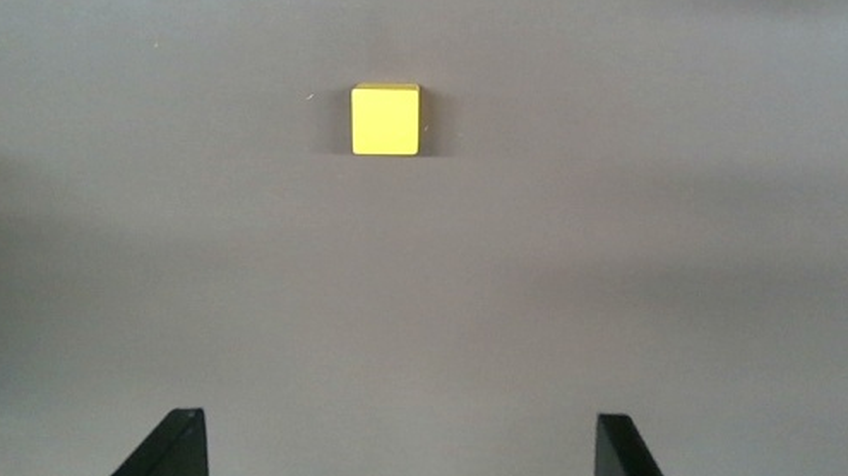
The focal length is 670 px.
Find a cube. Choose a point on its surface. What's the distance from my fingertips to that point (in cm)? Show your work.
Where the fingertips would meet: at (407, 430), depth: about 16.4 cm
Cube: at (388, 120), depth: about 49.9 cm
Ahead = object depth - fingertip depth = 49.9 - 16.4 = 33.5 cm
Right of the fingertips: about -3.7 cm
Down from the fingertips: about -11.1 cm
Distance = sqrt(ahead^2 + right^2 + down^2) = sqrt(33.5^2 + (-3.7)^2 + (-11.1)^2) = 35.5 cm
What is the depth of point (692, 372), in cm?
60.5
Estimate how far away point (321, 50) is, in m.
0.538
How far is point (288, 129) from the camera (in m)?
0.554
